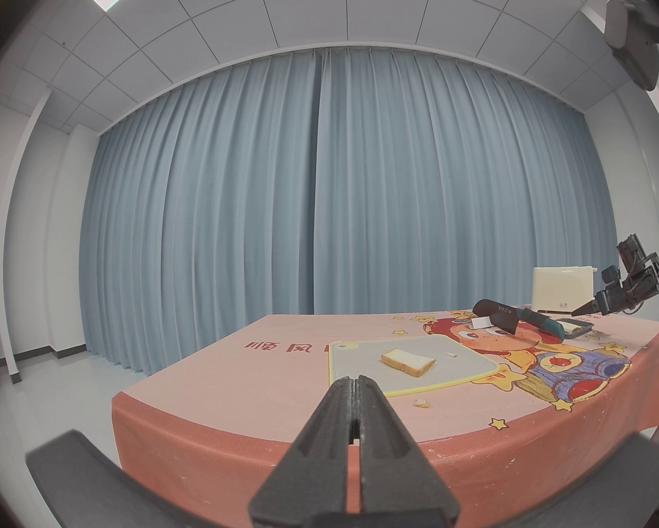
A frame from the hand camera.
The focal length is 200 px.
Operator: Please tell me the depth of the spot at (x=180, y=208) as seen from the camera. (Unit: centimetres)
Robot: 131.0 centimetres.
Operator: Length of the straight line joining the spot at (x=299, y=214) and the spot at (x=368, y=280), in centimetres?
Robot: 56.9 centimetres.
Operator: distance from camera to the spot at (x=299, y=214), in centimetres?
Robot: 119.5 centimetres.
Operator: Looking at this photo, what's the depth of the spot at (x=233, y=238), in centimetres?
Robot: 129.0 centimetres.
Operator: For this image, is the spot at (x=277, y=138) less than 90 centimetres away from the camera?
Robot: No.
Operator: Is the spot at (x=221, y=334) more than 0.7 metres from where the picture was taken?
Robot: Yes.
